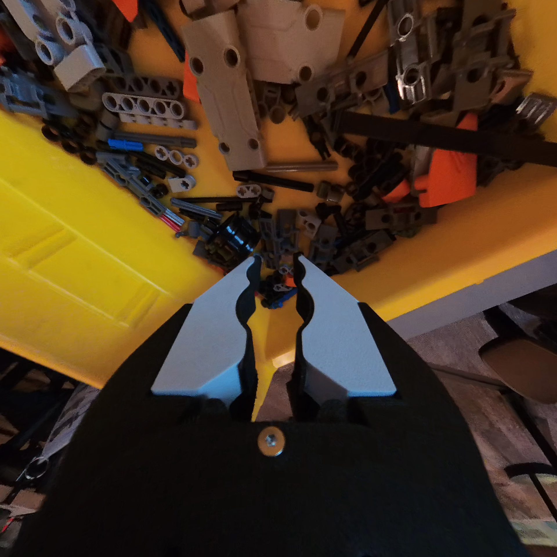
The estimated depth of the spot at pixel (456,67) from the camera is 0.092 m.
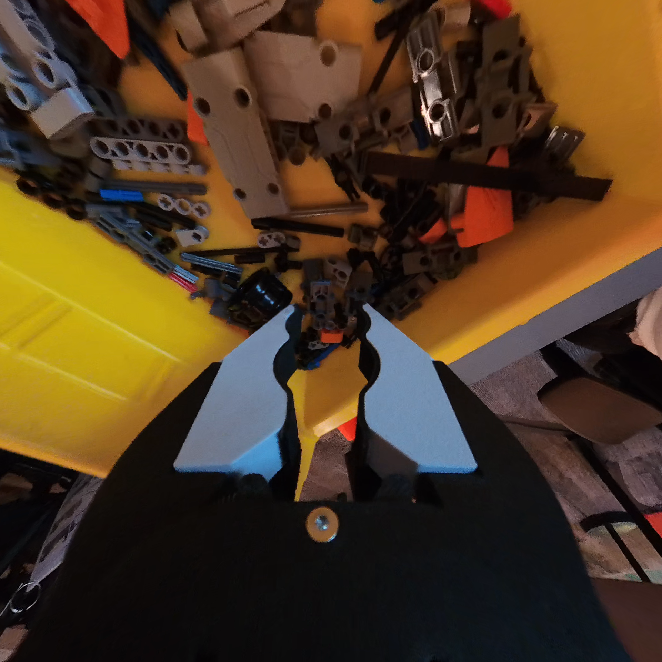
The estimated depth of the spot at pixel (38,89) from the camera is 0.097 m.
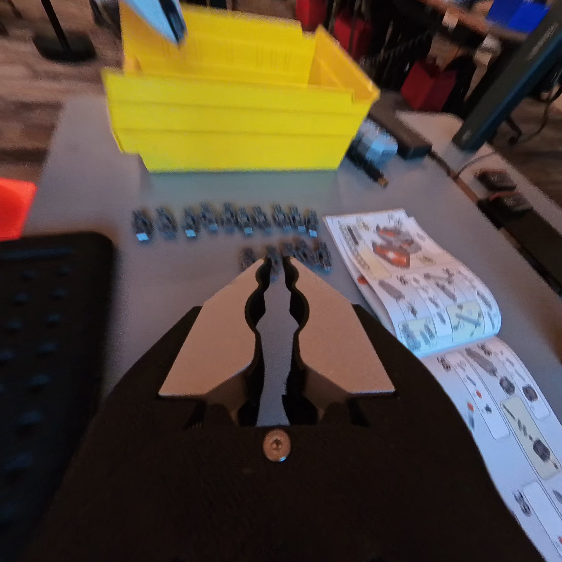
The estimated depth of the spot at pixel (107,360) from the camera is 0.181 m.
